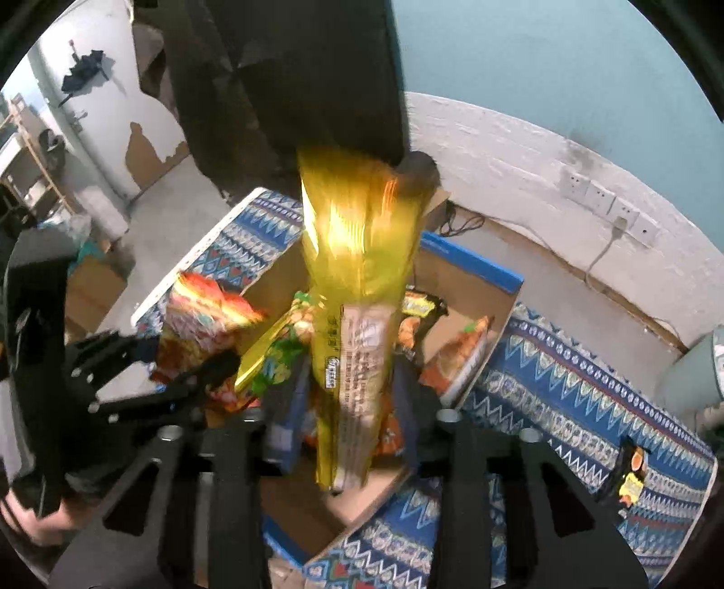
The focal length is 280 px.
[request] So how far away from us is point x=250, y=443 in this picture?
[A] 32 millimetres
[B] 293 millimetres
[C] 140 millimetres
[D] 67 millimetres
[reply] D
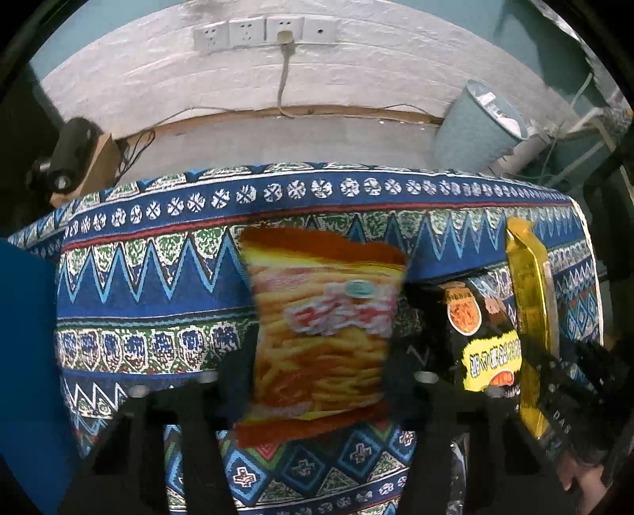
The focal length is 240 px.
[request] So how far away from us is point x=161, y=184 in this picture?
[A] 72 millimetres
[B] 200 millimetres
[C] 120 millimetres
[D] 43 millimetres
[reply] C
